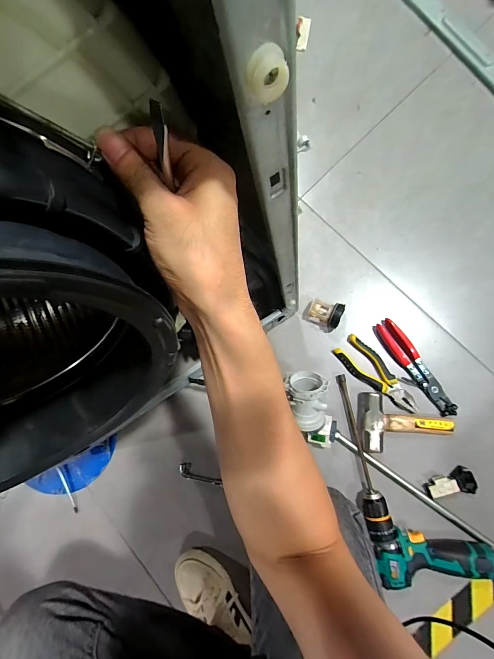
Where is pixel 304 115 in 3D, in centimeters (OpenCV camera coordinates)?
(13.5, -50.5, 76.6)

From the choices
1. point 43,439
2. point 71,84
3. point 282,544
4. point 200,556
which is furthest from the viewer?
point 200,556

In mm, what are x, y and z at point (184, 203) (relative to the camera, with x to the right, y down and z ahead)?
(-35, -70, 182)

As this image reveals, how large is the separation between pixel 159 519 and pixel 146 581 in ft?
0.40

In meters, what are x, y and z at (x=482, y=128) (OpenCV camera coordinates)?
(0.514, -0.438, 0.708)

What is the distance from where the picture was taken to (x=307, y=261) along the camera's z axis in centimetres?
69.8

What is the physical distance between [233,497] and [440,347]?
0.59m

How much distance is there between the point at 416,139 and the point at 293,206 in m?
0.67

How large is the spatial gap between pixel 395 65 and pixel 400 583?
105.9 centimetres

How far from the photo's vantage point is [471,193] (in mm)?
706

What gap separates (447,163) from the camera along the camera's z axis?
716 mm

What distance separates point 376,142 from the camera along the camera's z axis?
28.88 inches

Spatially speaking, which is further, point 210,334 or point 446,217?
point 446,217

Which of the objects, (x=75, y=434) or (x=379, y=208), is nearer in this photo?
(x=75, y=434)

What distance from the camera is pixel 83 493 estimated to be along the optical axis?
2.389 feet

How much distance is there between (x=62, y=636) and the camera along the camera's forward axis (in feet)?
1.21

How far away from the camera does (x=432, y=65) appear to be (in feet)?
2.38

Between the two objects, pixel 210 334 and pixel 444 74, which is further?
pixel 444 74

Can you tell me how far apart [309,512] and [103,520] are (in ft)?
2.10

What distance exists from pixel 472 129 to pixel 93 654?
3.627 ft

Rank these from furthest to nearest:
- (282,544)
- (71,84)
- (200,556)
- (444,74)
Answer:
1. (444,74)
2. (200,556)
3. (282,544)
4. (71,84)

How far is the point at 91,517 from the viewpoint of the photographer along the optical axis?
71.7 centimetres

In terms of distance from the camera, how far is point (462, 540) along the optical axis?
581 millimetres
